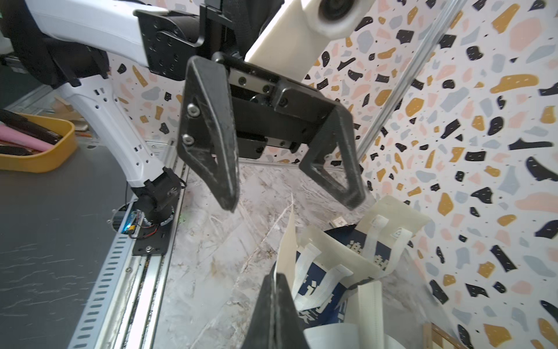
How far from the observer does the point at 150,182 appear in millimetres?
412

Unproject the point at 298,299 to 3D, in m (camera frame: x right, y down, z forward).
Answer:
(0.044, 0.221, 0.365)

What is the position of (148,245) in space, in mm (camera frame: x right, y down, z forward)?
(-300, 160, 462)

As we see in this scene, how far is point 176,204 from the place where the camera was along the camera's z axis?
562mm

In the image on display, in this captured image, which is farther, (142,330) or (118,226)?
(118,226)

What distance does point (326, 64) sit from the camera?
652 millimetres

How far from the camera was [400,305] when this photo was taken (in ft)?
1.73

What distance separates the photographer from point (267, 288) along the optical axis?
82 mm

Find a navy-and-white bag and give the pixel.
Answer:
[363, 256]

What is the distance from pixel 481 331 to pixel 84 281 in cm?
92.1

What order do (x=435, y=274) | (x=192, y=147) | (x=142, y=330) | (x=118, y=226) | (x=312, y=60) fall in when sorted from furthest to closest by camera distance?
(x=435, y=274)
(x=118, y=226)
(x=142, y=330)
(x=312, y=60)
(x=192, y=147)

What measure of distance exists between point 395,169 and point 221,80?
31.52 inches

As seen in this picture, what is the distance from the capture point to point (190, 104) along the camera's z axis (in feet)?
0.40

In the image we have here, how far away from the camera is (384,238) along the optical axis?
42.2cm

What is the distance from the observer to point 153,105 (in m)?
0.65

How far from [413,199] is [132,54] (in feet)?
2.68

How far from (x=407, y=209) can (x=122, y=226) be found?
653 millimetres

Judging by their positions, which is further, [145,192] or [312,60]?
[145,192]
